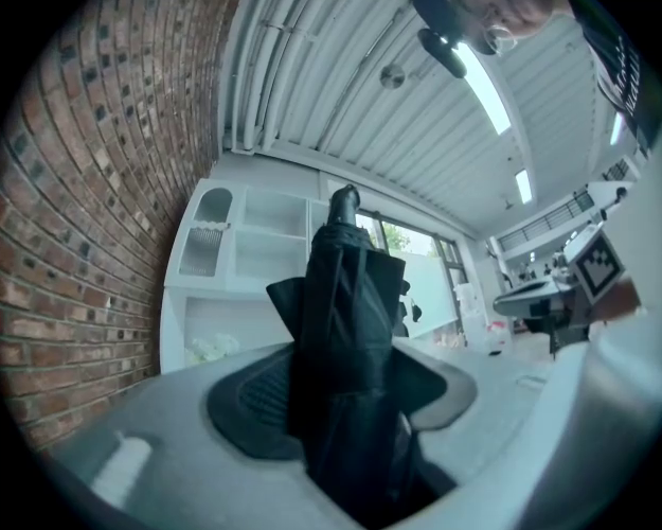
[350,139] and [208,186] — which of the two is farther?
[350,139]

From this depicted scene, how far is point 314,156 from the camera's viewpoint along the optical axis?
1.497 meters

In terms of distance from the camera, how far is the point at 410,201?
2.123 meters

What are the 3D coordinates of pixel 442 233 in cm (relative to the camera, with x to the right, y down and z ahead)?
(231.4, -65.1, 287.3)

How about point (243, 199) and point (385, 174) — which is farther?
point (385, 174)

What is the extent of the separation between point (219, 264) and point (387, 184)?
6.776 ft

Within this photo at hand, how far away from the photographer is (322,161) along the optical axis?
151.9cm

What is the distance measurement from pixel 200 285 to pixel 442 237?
12.707 feet

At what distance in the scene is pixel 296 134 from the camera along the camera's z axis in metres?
1.349

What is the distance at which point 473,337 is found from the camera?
1653mm

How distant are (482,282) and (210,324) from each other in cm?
432.5

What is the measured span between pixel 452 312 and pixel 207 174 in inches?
150.60

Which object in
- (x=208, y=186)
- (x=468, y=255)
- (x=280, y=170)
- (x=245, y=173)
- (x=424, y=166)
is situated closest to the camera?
(x=208, y=186)

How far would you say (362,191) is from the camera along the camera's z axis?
1800 mm

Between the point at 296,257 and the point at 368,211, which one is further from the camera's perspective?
the point at 368,211

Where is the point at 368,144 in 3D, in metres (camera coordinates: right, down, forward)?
(0.399, -1.332, 1.483)

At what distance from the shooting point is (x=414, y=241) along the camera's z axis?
99.34 inches

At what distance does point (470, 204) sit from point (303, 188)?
3134 mm

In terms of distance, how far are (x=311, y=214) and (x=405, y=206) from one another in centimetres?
166.9

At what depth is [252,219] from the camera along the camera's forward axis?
40.74 inches

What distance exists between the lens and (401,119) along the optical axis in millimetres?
1176

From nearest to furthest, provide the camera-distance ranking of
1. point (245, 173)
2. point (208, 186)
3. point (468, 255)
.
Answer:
point (208, 186), point (245, 173), point (468, 255)

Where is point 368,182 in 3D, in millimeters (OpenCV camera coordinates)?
(451, -1015, 1803)
